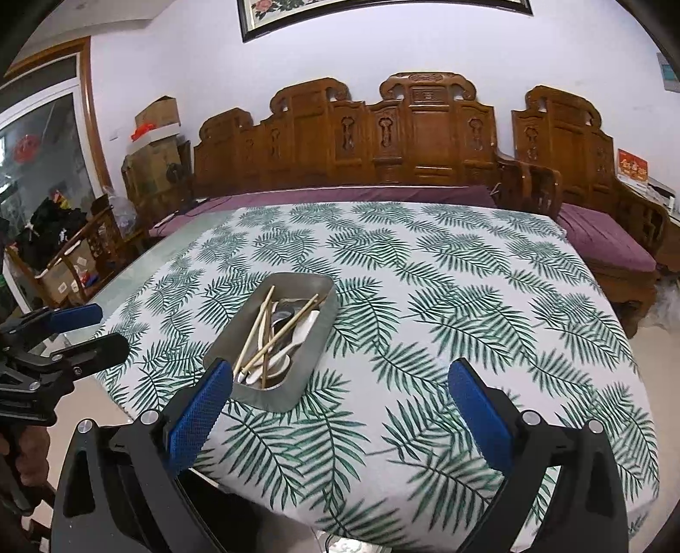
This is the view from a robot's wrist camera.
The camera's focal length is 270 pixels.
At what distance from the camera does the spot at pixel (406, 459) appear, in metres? The depth is 0.211 metres.
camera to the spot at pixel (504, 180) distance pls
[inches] About 36.0 inches from the camera.
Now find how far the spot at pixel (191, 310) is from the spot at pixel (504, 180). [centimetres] Around 118.4 centimetres.
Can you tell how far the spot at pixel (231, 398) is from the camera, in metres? Its depth is about 0.292 metres.
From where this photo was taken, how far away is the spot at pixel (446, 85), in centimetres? It's roughly 104.8 centimetres from the lens.
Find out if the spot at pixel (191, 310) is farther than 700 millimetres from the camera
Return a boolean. false
